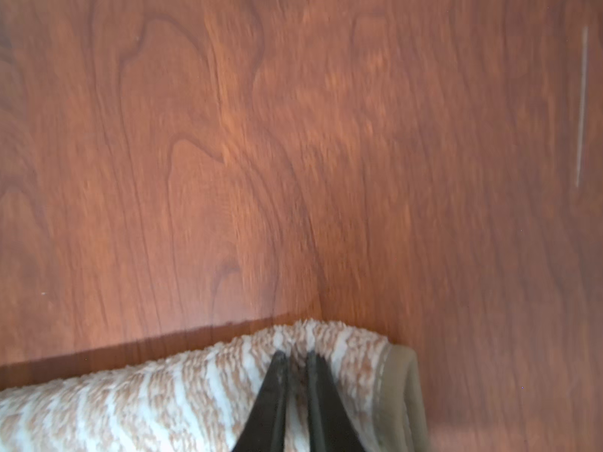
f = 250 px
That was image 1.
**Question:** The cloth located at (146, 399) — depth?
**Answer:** Estimated at 102 mm.

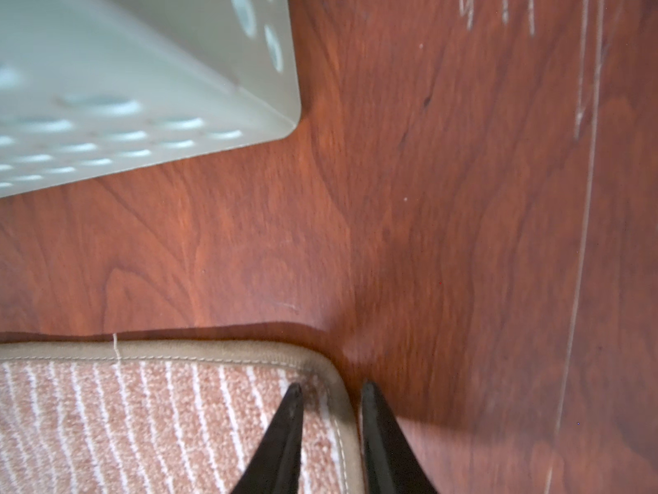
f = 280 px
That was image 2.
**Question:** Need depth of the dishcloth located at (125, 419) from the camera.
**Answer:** Roughly 129 mm from the viewpoint.

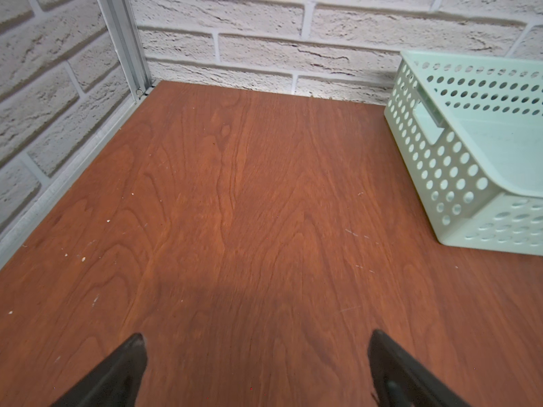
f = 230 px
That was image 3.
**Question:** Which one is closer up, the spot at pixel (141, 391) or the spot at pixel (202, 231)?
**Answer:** The spot at pixel (141, 391) is closer to the camera.

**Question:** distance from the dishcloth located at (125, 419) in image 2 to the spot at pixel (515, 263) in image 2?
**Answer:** That's roughly 169 mm.

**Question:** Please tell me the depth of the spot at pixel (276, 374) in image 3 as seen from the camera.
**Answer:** The camera is 159 mm from the spot at pixel (276, 374) in image 3.

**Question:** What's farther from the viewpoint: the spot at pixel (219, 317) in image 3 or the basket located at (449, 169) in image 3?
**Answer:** The basket located at (449, 169) in image 3, it's more distant.

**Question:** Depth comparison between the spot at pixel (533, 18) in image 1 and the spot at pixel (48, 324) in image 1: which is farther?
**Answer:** the spot at pixel (48, 324) in image 1

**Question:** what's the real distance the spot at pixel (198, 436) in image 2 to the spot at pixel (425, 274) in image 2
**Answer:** Approximately 113 mm.

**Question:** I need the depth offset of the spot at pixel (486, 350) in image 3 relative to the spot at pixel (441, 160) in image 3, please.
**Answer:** Something like -55 mm.

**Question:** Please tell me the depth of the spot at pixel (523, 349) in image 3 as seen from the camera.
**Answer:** Roughly 183 mm.

